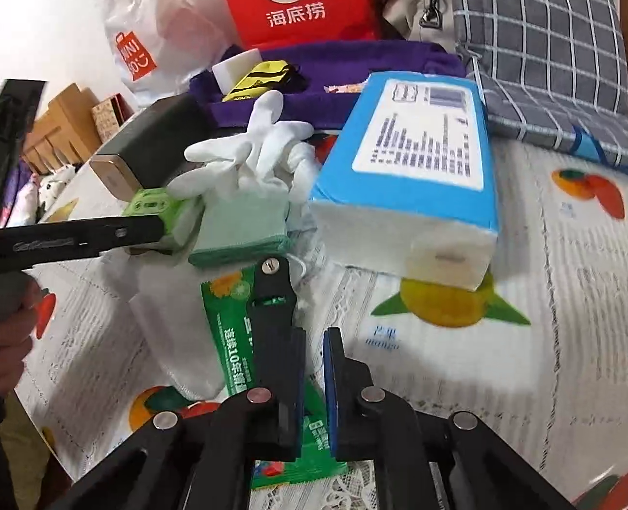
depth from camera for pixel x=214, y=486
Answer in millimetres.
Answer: 44
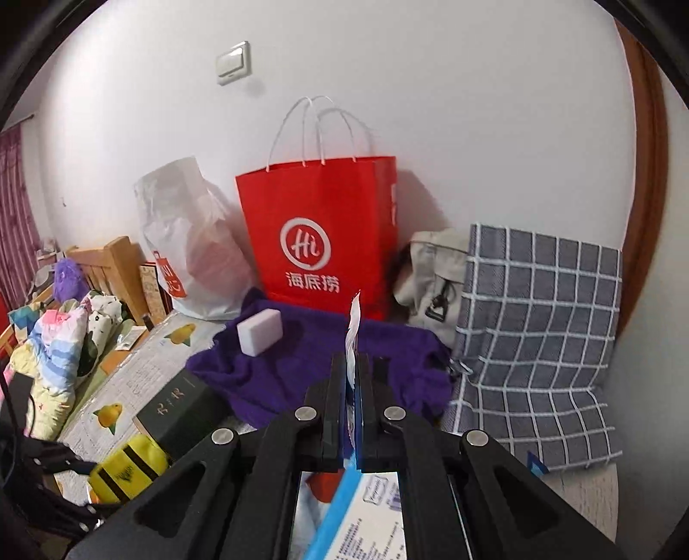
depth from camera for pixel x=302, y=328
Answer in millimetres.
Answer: 456
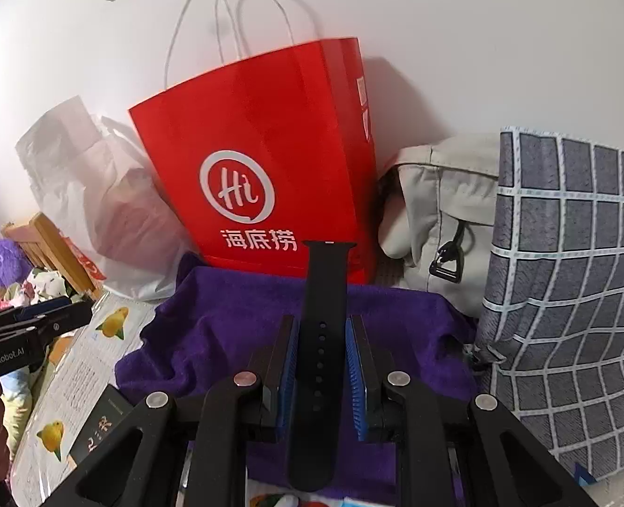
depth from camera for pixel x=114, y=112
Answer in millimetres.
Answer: 385
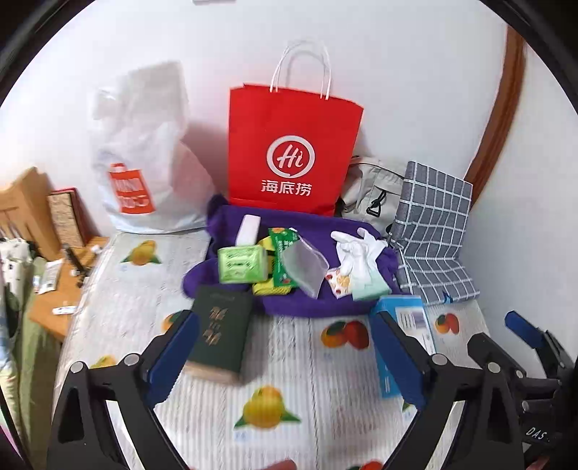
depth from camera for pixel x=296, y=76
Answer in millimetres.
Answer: 353
